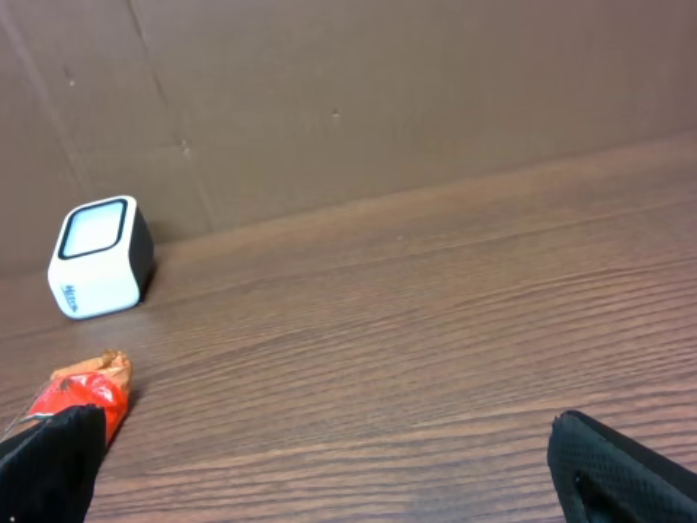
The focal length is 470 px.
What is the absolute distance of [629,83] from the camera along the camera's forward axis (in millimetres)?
594

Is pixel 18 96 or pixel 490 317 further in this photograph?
pixel 18 96

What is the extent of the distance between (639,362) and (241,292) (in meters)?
0.349

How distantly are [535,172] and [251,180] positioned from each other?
1.195 ft

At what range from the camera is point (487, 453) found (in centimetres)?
27.8

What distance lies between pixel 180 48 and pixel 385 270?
1.144 ft

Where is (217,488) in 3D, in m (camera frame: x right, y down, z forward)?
(-0.082, 0.141, 0.288)

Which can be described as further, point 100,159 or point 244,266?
point 100,159

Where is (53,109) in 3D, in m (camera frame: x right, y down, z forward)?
(-0.360, -0.185, 0.552)

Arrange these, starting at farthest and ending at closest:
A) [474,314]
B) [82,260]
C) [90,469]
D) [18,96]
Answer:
[18,96] → [82,260] → [474,314] → [90,469]

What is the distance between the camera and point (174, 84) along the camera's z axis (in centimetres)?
55.0

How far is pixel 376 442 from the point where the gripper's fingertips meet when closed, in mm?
219

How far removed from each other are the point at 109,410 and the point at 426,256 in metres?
0.312

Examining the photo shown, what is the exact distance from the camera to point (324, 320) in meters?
0.420

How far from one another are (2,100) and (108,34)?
159 mm

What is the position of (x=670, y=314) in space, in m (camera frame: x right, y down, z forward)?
(0.232, 0.038, 0.349)

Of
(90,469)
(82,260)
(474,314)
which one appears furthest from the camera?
(82,260)

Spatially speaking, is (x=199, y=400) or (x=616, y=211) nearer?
(x=199, y=400)

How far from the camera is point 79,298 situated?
0.485 metres

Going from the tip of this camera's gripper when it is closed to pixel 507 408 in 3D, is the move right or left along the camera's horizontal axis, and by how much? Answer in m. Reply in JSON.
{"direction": "right", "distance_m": 0.105}

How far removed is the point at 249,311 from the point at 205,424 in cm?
13.8

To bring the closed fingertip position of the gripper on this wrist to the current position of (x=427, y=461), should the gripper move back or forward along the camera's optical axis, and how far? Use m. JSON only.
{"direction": "forward", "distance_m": 0.185}

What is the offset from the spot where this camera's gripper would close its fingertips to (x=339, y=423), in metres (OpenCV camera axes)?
(-0.002, 0.074, 0.221)

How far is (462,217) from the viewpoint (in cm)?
53.9

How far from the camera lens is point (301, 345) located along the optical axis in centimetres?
39.5

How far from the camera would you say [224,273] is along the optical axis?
0.529 metres

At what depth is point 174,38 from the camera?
0.526m
